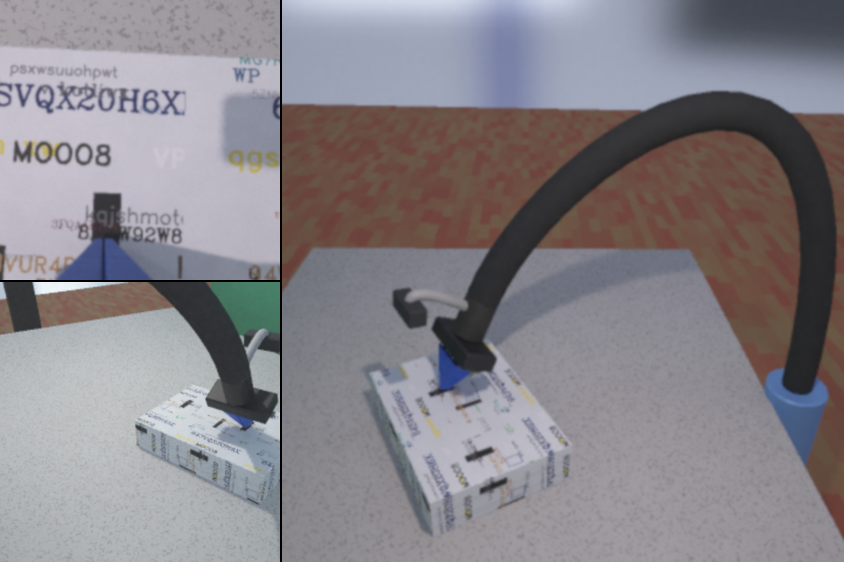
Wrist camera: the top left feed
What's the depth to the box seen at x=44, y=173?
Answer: Somewhere near 12.6 cm.
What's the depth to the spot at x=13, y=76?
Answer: Somewhere near 12.6 cm.
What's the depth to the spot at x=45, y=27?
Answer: Somewhere near 18.5 cm.
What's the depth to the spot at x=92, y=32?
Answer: Somewhere near 18.9 cm.
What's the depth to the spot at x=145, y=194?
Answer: Somewhere near 13.1 cm.
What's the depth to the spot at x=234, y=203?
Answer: Somewhere near 13.5 cm.
